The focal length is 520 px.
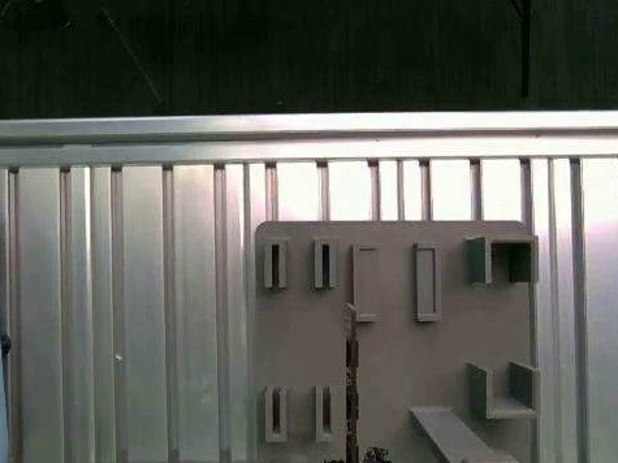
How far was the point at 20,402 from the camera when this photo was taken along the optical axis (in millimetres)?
382

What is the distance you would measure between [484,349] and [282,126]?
0.228 metres

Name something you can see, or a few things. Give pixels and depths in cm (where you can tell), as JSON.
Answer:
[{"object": "grey fixture plate", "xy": [449, 338], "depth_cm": 38.4}, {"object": "ram", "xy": [351, 366]}]

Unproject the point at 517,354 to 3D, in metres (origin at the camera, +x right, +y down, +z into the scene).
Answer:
(0.158, 0.093, 0.383)

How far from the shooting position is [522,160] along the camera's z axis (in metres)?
0.406

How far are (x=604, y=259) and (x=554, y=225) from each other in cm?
4.7

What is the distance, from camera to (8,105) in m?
1.177

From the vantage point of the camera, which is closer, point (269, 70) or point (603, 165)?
point (603, 165)

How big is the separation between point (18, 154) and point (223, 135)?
156mm

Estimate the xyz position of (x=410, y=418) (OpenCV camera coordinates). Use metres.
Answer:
(0.077, 0.141, 0.379)

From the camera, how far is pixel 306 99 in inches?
46.61

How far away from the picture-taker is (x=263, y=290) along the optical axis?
38.6 centimetres

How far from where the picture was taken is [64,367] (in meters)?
0.385

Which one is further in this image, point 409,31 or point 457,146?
point 409,31

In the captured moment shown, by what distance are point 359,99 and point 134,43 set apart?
52.2 cm

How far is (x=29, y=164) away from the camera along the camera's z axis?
398 mm

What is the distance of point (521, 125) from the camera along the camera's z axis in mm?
403
